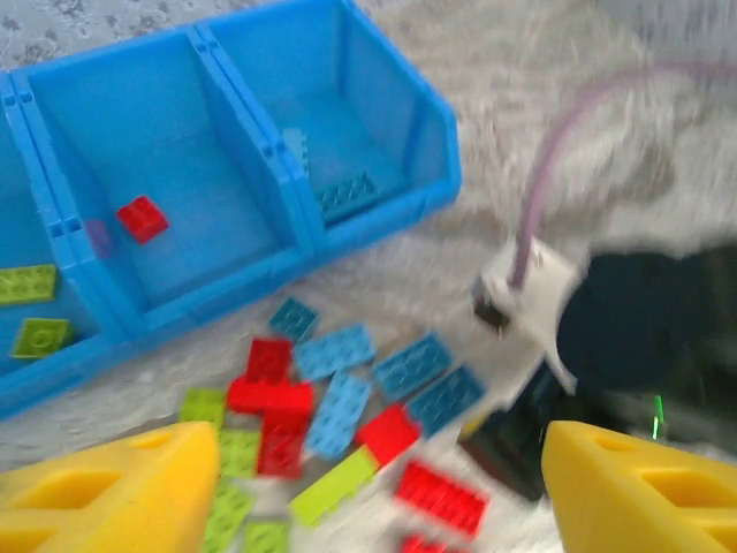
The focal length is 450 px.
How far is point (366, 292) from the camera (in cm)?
42.2
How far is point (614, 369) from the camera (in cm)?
14.8
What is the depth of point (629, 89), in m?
0.591
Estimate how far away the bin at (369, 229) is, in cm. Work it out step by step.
Real span ≈ 25.0 cm
Opposite edges: (122, 43), (245, 305)
Span in the image = √((245 - 122)² + (305 - 43)²) = 289 px
Distance from the camera = focal length · real span / span in the image = 450 · 25.0 / 289 = 38.9 cm
